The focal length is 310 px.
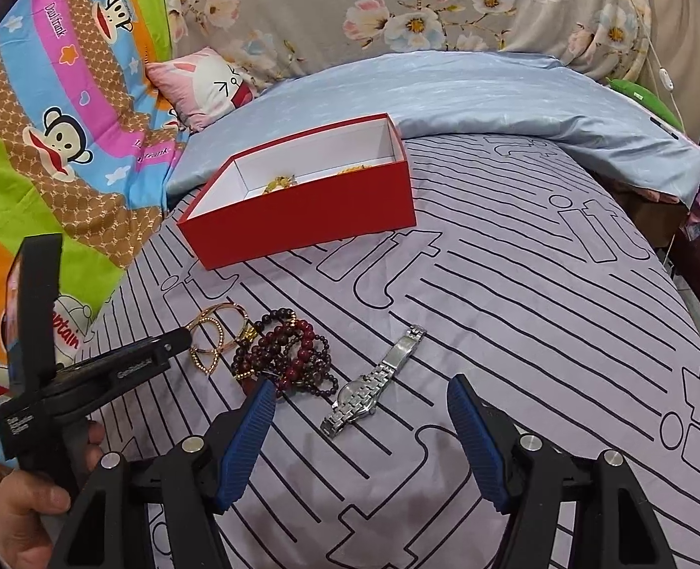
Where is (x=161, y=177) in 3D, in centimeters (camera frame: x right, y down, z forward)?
(-39.5, -23.1, 53.3)

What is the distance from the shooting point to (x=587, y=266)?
19.5 cm

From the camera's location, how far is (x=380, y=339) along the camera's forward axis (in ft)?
0.68

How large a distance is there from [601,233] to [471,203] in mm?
137

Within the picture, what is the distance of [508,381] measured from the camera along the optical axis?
0.16 metres

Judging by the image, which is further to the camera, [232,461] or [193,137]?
[193,137]

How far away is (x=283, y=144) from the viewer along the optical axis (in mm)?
394

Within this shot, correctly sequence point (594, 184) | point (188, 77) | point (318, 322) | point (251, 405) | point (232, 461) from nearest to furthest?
point (232, 461) → point (251, 405) → point (318, 322) → point (594, 184) → point (188, 77)

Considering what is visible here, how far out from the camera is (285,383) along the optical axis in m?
0.18

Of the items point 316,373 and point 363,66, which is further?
point 363,66

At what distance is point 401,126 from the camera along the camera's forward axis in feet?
1.39

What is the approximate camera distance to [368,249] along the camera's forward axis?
27.1 centimetres

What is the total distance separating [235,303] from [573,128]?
551mm

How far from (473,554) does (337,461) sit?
0.305ft

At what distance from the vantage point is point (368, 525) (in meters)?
0.12

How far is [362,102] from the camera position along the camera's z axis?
0.56 m

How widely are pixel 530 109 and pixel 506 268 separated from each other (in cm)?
39.5

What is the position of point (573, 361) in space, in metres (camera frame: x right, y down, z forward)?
(0.141, 0.046, 0.152)

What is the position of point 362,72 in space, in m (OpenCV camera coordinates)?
(0.034, -0.725, 0.872)

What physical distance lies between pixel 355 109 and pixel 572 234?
0.46m

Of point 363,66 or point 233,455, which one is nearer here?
point 233,455

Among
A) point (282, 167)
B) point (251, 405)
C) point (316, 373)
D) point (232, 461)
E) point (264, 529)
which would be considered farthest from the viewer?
point (282, 167)

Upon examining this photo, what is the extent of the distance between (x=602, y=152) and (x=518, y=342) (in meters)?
0.44
